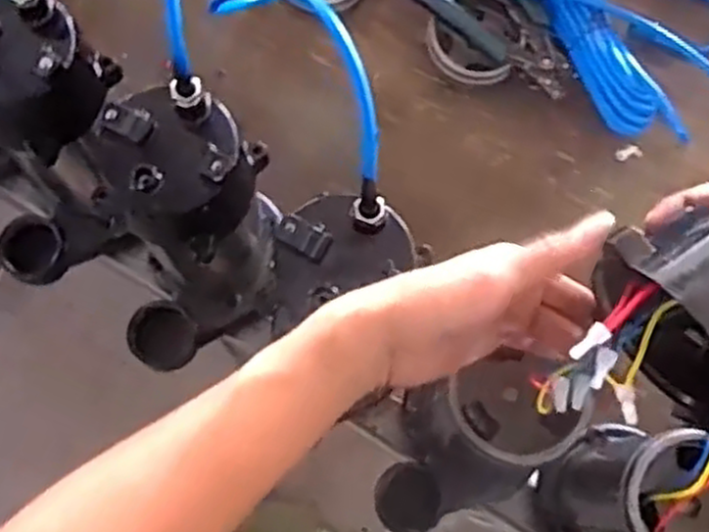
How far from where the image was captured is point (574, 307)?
43.2 centimetres

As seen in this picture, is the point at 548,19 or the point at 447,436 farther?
the point at 548,19

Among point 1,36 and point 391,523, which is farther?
point 391,523

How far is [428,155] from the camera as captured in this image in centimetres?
68.1

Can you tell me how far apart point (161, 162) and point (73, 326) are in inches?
49.88

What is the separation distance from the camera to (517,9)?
2.414ft

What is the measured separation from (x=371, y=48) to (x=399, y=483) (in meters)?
0.415

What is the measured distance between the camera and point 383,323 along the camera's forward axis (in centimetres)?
38.9

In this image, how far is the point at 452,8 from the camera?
0.726 metres

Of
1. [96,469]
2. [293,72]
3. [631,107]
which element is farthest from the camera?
[293,72]

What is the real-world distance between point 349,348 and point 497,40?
444 millimetres

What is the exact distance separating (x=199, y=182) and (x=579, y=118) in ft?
1.399

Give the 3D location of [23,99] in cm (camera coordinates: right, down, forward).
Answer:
(-20.8, -10.5, 49.1)

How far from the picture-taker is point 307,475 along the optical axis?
1450 mm

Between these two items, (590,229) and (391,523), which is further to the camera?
(391,523)

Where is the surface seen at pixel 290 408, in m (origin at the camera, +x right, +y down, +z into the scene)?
(-0.032, 0.070, 0.387)

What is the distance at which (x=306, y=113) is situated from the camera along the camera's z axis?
817 millimetres

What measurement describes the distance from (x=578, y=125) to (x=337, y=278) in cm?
38.7

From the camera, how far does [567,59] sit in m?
0.733

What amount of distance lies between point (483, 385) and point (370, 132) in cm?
19.2

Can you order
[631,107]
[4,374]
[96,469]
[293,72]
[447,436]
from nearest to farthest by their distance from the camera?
[96,469] < [447,436] < [631,107] < [293,72] < [4,374]

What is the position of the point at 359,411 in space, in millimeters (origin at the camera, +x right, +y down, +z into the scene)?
(5, 125, 670)

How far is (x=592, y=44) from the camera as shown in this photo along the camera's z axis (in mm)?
728
